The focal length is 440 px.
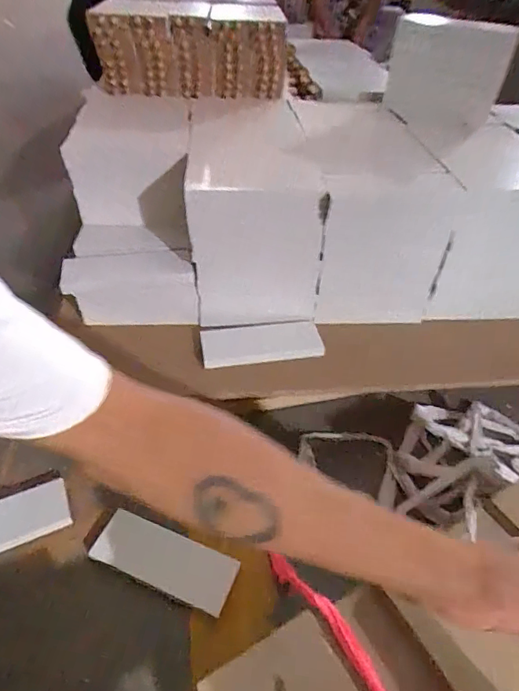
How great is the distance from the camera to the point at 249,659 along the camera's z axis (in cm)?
37.5

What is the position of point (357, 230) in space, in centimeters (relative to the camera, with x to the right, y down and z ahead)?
(13.3, -15.5, 60.0)

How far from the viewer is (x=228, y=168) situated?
79.4cm

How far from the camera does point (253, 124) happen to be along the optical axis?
716 millimetres

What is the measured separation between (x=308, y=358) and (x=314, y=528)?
1.213ft

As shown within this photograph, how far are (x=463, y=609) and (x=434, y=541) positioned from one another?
6.2 cm

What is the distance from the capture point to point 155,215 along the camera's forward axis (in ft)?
2.252

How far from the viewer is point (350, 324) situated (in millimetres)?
715

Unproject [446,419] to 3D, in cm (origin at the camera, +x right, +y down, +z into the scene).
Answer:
(30.2, 12.0, 71.7)

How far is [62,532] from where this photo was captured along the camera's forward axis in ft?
1.915

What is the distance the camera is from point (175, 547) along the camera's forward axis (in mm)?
562

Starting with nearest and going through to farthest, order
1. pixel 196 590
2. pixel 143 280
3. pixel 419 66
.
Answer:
pixel 196 590 → pixel 143 280 → pixel 419 66

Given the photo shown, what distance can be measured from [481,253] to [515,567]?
18.91 inches

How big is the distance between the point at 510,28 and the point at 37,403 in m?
0.715

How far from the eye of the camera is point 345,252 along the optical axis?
626mm

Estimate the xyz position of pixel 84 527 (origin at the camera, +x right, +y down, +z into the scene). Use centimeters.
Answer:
(-23.3, 24.4, 59.3)

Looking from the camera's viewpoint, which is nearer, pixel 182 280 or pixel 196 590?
pixel 196 590

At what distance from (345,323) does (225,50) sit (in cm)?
49.4

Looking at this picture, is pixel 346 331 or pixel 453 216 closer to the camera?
pixel 453 216

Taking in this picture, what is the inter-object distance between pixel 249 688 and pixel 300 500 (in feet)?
0.593

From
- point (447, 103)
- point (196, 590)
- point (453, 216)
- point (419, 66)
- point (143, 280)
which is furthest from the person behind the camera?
point (447, 103)

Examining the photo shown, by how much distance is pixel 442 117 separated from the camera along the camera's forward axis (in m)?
0.845

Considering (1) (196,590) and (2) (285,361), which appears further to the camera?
(2) (285,361)
